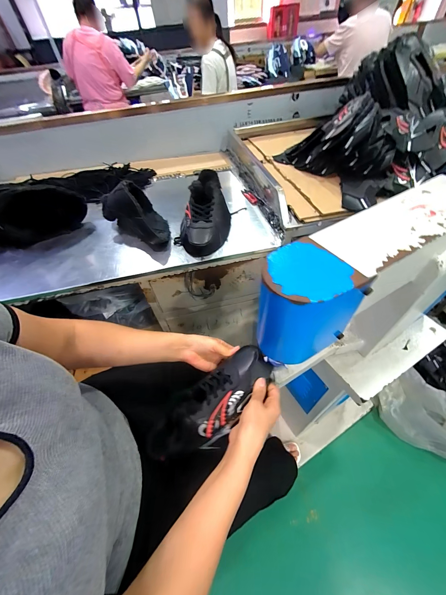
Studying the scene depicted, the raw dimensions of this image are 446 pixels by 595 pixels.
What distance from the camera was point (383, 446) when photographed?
35.42 inches

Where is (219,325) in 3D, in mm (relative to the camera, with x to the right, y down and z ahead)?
(-12, 95, 797)

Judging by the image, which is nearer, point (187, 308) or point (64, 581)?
point (64, 581)

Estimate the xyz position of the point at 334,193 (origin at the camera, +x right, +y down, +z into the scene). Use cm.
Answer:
(30.7, -28.8, 64.5)

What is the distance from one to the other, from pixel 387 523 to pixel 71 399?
1084 millimetres

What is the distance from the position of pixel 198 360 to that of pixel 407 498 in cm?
92.9

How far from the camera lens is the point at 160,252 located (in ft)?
1.93

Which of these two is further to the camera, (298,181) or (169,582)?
(298,181)

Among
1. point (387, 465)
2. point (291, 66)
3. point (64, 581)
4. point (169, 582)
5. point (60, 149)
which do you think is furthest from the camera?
point (291, 66)

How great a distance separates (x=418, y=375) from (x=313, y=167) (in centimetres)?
85.1

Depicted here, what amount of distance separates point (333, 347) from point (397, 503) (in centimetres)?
76.7

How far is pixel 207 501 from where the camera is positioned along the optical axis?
292 mm

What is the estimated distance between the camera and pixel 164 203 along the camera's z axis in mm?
734

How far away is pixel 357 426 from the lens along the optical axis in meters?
0.94

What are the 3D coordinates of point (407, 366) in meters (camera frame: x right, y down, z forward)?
(0.378, 0.142, 0.480)

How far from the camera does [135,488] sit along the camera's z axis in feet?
1.14

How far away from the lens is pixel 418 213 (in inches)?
11.97

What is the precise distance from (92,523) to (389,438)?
3.603ft

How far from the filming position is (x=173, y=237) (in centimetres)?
62.4

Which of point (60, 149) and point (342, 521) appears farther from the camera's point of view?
point (60, 149)

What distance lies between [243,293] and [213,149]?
2.205ft

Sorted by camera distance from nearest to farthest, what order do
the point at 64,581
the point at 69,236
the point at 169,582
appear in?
the point at 64,581
the point at 169,582
the point at 69,236

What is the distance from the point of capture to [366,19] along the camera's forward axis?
173.8 cm
